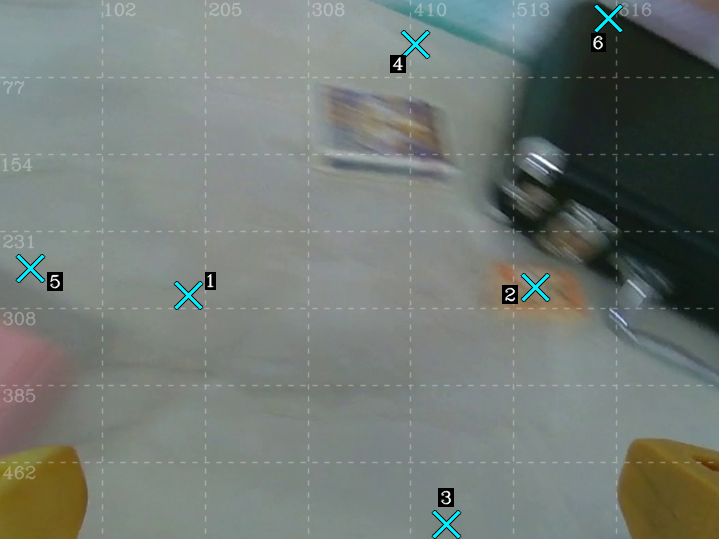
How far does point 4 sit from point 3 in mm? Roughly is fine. 345 mm
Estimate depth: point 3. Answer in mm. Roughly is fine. 250 mm
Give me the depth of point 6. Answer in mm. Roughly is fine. 401 mm
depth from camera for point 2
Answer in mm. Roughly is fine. 320 mm
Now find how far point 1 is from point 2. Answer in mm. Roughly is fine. 196 mm
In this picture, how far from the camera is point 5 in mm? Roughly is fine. 247 mm
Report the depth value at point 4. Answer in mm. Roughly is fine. 426 mm
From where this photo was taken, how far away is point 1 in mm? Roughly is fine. 265 mm
